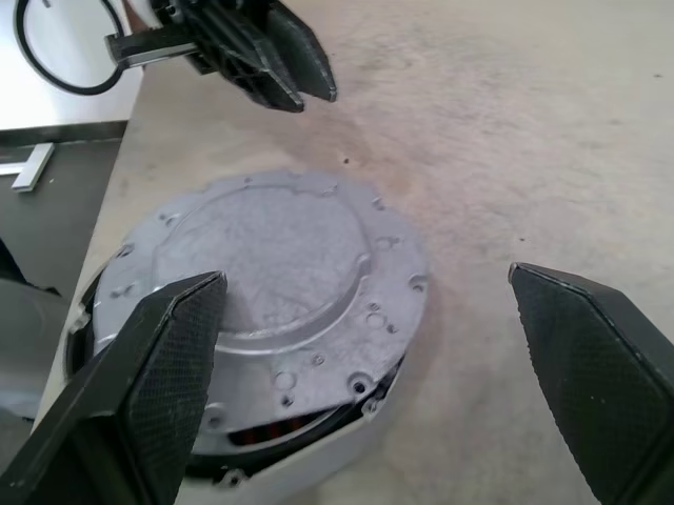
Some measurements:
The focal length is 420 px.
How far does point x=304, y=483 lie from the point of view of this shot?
Around 10.3 cm.
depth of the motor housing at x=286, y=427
Close to 9.0 cm.
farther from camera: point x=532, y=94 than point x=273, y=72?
Yep
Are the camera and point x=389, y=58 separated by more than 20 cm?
Yep
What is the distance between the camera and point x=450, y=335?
It's 14.2 cm away.
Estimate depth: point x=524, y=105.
It's about 25.4 cm away.
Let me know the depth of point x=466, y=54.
Depth: 31.0 cm.
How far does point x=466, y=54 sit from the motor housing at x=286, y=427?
30.8 cm or so.
